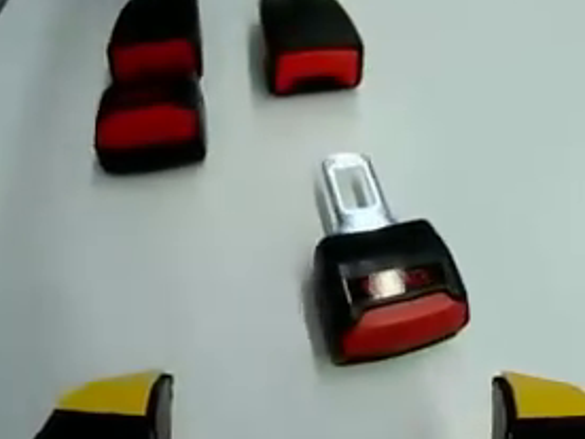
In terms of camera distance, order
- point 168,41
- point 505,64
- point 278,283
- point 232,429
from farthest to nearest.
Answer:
point 505,64
point 168,41
point 278,283
point 232,429

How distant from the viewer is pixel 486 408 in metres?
0.155

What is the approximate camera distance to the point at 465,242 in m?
0.193

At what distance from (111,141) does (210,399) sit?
117mm

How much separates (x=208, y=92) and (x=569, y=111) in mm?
221

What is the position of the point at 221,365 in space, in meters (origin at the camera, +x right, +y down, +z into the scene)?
(-0.027, 0.056, 0.164)

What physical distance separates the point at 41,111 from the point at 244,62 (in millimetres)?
125

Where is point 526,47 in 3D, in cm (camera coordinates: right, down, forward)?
(16.7, -11.8, 27.2)

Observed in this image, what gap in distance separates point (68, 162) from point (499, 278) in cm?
21.4

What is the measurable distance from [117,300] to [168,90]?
0.313 ft

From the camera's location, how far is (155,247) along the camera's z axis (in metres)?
0.188

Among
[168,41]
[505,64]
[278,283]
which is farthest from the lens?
[505,64]

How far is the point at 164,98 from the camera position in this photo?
0.190m

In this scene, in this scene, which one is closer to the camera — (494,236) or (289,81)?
(494,236)

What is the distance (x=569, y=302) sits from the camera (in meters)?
0.177

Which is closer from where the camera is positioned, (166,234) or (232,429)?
(232,429)

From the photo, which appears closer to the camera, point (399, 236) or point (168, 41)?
point (399, 236)

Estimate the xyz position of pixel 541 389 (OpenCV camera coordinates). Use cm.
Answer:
(5.7, 4.2, 8.9)

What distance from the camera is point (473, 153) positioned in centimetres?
21.9

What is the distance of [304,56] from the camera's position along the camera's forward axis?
8.35 inches

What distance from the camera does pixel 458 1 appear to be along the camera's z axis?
297mm

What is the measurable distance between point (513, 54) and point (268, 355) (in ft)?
0.817

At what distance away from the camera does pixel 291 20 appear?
22.2 cm
